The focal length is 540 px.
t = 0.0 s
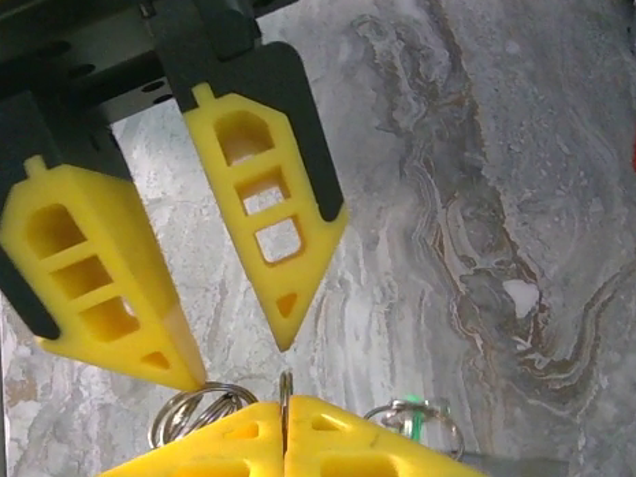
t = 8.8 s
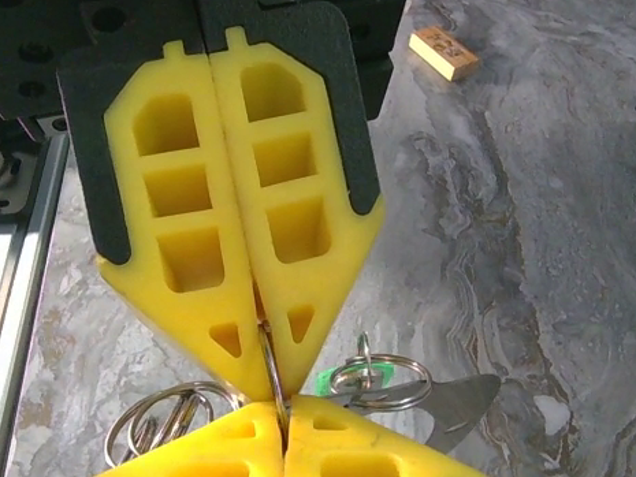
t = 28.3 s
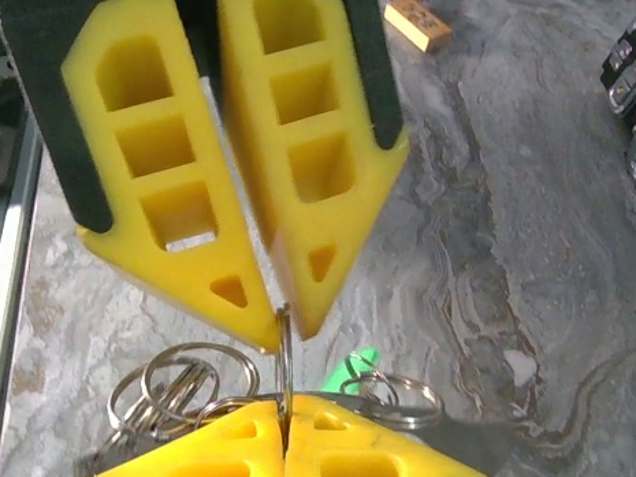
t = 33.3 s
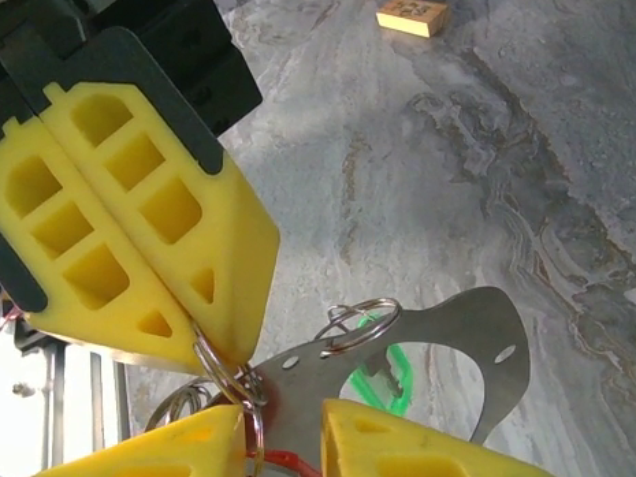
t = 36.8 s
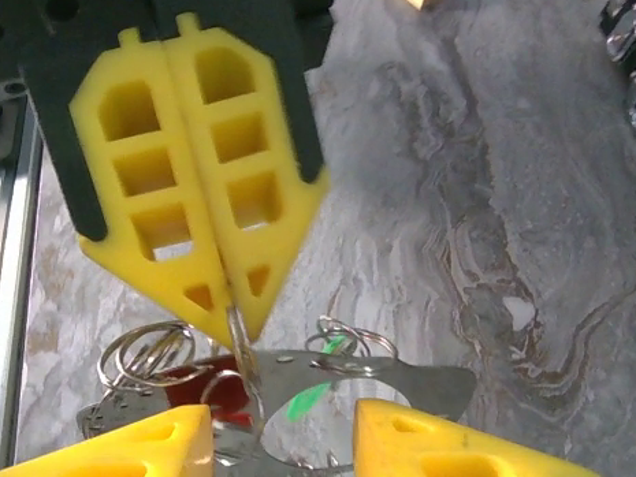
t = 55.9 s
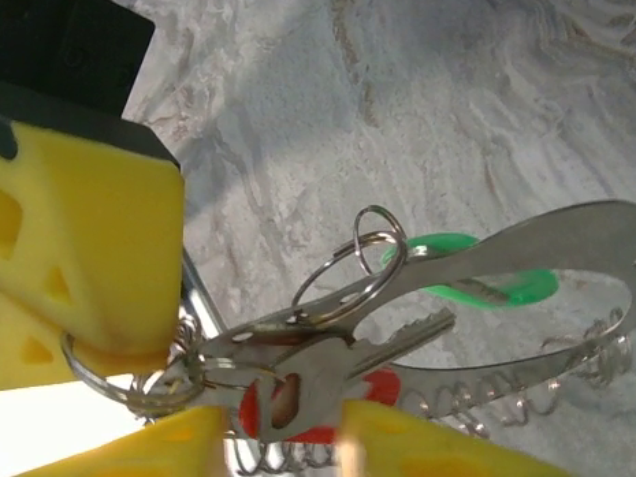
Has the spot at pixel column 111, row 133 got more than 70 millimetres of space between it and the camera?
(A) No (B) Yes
(B)
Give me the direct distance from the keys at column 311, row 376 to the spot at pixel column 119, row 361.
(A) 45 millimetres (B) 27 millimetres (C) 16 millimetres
(A)
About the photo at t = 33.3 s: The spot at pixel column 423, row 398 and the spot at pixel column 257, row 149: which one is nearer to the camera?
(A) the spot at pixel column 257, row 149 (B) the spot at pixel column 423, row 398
(B)
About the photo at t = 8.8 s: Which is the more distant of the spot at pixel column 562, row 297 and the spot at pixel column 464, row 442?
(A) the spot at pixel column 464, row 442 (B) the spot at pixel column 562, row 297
(B)
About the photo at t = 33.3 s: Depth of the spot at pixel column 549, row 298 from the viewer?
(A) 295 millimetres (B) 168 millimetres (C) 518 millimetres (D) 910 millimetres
(A)
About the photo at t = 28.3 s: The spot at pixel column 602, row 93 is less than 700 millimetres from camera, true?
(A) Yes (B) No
(A)
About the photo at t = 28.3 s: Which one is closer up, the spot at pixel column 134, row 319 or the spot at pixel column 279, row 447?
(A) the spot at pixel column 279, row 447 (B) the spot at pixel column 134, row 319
(A)
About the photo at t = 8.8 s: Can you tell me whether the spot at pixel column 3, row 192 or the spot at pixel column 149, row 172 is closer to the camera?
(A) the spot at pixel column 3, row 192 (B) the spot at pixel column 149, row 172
(B)
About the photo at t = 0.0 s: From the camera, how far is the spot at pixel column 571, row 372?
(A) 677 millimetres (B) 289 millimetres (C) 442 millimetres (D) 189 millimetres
(B)
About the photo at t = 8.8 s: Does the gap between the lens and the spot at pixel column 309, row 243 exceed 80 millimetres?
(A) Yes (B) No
(A)
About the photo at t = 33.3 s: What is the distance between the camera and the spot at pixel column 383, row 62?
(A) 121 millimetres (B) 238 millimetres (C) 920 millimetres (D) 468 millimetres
(D)
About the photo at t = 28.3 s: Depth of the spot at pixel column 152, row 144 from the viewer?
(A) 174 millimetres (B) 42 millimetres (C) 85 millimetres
(C)
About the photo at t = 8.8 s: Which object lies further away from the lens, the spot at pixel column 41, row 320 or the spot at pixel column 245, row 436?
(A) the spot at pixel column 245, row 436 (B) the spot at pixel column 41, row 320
(B)
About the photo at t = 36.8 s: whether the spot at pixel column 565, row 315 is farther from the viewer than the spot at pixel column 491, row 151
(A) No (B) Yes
(A)
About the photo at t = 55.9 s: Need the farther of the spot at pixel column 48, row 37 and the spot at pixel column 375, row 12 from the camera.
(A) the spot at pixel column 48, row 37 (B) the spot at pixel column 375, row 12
(B)
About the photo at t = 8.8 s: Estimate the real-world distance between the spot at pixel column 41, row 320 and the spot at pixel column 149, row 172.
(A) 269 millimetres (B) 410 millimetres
(A)
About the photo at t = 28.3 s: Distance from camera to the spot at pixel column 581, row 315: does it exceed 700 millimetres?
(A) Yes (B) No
(B)
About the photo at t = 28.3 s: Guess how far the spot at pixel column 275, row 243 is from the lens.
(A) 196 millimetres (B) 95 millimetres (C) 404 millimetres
(B)
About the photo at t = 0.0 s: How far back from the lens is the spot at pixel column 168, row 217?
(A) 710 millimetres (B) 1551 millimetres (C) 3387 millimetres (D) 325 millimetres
(D)
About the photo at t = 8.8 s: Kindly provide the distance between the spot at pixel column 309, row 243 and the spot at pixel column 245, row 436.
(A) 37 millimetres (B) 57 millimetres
(A)
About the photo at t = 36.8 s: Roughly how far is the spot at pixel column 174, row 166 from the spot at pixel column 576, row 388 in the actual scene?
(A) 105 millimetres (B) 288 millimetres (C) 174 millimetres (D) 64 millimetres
(B)
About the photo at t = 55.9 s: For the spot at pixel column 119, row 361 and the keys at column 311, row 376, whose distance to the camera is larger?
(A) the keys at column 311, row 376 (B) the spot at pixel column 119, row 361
(A)
